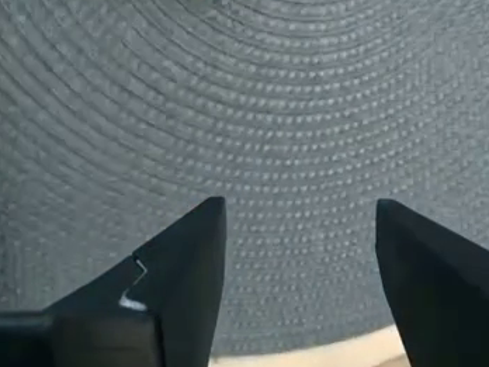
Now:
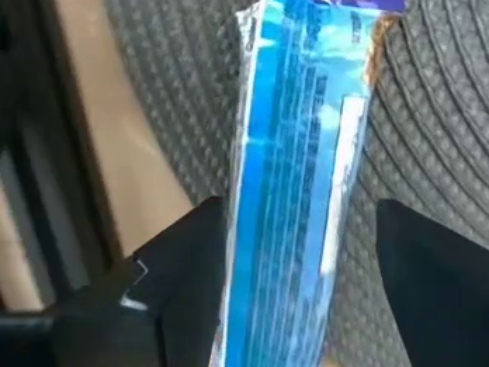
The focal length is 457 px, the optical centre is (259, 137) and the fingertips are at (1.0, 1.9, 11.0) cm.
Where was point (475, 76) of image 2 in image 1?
[52, 38]
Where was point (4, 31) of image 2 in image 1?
out of view
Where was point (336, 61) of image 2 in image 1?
out of view
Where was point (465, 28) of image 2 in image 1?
[31, 0]
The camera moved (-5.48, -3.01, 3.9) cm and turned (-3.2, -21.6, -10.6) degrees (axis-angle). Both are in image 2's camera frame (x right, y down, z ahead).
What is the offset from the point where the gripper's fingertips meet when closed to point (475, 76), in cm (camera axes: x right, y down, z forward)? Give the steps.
Same point in image 1: (52, 38)
Lens distortion: small
Corrected for the turn = (52, 38) rotated by (3.2, 21.6, 10.6) degrees = (256, 1)
Shift in x = 256 - 475 = -219 px
Pixels from centre = 256 - 259 = -3 px
Depth = (focal length × move right - pixels from centre × move ahead) / shift = (457 × (-5.48) - (-3) × 3.9) / (-219) = (-2504.36 - (-11.7)) / (-219) = -2492.66 / (-219) = 11.4 cm
Right of the camera = (x - centre x) × depth / focal length = (475 - 259) × 11.4 / 457 = 5.4 cm
Down from the camera = (y - centre y) × depth / focal length = (76 - 137) × 11.4 / 457 = -1.5 cm
Offset = (right, down, depth) - fingertips = (5.4, -1.5, 11.4) - (1.0, 1.9, 11.0) = (4.4, -3.4, 0.4) cm
Between the fingers? no
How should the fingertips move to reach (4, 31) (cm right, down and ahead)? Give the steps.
Same point in image 1: out of view, so can't triangulate
Depth by eye ≈ 11.7 cm
Right of the camera = (x - centre x) × depth / focal length = (4 - 259) × 11.7 / 457 = -6.5 cm
Down from the camera = (y - centre y) × depth / focal length = (31 - 137) × 11.7 / 457 = -2.7 cm
Offset = (right, down, depth) - fingertips = (-6.5, -2.7, 11.7) - (1.0, 1.9, 11.0) = (-7.5, -4.6, 0.7) cm
Between the fingers? no
